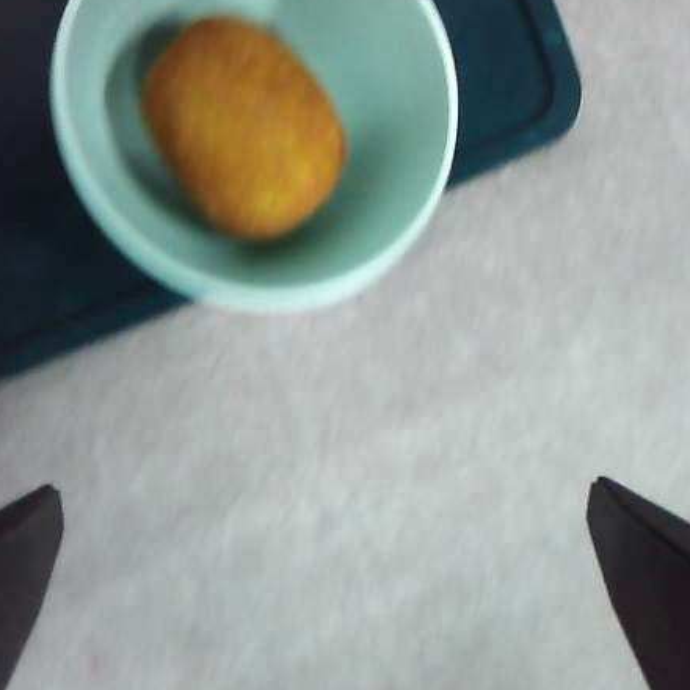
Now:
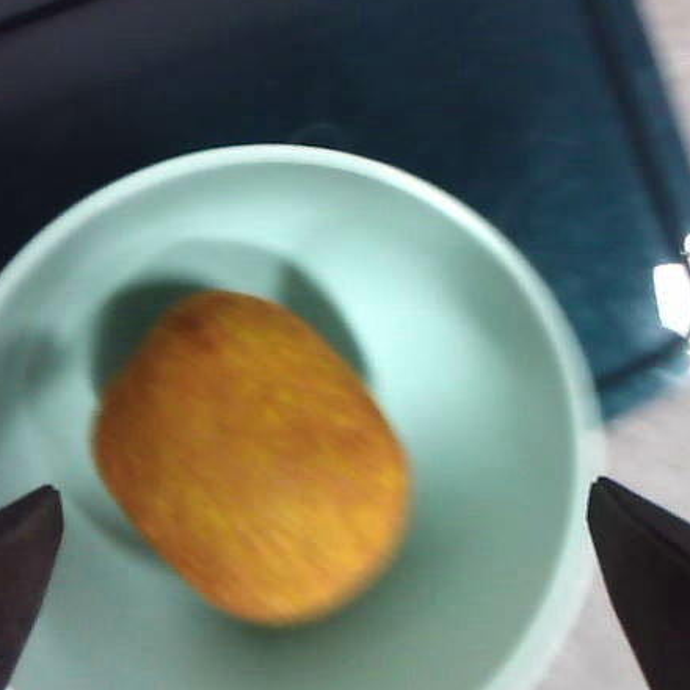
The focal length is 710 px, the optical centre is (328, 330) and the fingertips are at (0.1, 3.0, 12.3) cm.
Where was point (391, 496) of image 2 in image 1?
[333, 146]
